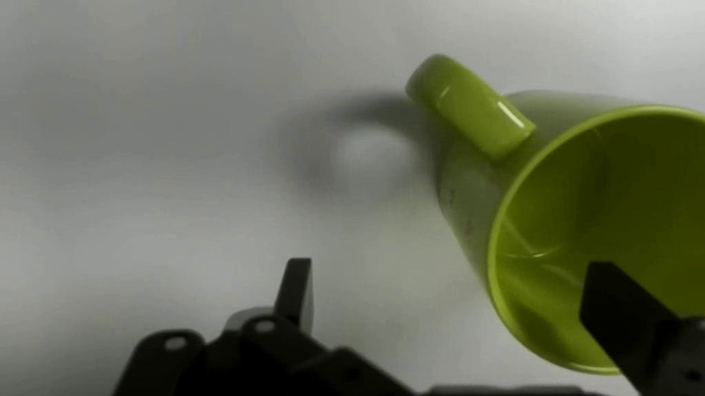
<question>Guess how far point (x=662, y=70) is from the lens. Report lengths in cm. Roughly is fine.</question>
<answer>The camera is 22 centimetres from point (x=662, y=70).</answer>
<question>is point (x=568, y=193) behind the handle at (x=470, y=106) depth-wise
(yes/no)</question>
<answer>Yes</answer>
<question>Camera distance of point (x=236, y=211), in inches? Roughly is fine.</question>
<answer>Depth: 9 inches.</answer>
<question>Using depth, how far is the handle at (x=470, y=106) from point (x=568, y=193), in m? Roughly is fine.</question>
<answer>It's about 0.10 metres.</answer>
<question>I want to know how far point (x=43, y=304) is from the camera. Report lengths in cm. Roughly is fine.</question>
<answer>It's 25 centimetres away.</answer>
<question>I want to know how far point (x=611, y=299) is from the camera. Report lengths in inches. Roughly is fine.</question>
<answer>6 inches from the camera.</answer>
